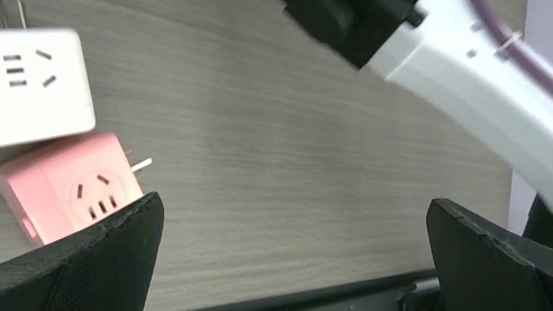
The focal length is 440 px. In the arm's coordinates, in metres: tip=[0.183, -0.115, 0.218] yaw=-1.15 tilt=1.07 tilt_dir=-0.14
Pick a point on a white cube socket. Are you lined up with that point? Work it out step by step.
White cube socket: pixel (19, 80)
Going straight down, the gripper lands at: (125, 172)
Gap right in the image: about -0.052 m
Gap up in the image: about 0.048 m
Image right, in the arm's axes = (cos(yaw), sin(yaw)) = (cos(-1.15), sin(-1.15)) = (0.408, -0.913)
Image up, in the arm's axes = (-sin(yaw), cos(yaw)) = (0.913, 0.408)
Move = gap right * image right + gap up * image up = -0.052 * (0.408, -0.913) + 0.048 * (0.913, 0.408) = (0.023, 0.067) m
New position = tip + move = (0.183, -0.115) + (0.023, 0.067) = (0.206, -0.048) m
Length of the move = sqrt(0.023^2 + 0.067^2) = 0.071 m
Lined up (within 0.02 m)? 0.071 >= 0.02, so no
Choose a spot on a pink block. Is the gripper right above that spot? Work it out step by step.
Pink block: pixel (59, 189)
Going straight down, the gripper lands at: (125, 172)
Gap right in the image: about -0.035 m
Gap up in the image: about -0.007 m
Image right, in the arm's axes = (cos(yaw), sin(yaw)) = (cos(-1.15), sin(-1.15)) = (0.408, -0.913)
Image up, in the arm's axes = (-sin(yaw), cos(yaw)) = (0.913, 0.408)
Move = gap right * image right + gap up * image up = -0.035 * (0.408, -0.913) + (-0.007) * (0.913, 0.408) = (-0.021, 0.029) m
New position = tip + move = (0.183, -0.115) + (-0.021, 0.029) = (0.162, -0.086) m
Length of the move = sqrt((-0.021)^2 + 0.029^2) = 0.036 m
Lined up (within 0.02 m)? 0.036 >= 0.02, so no
